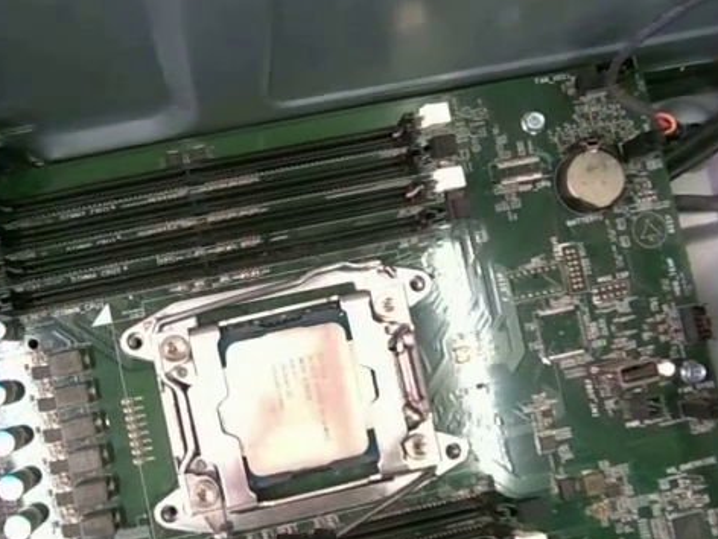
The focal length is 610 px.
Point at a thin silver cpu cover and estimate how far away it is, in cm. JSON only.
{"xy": [294, 387], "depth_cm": 18.9}
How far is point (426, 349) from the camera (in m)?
0.20
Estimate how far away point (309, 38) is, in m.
0.16
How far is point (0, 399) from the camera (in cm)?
18.4
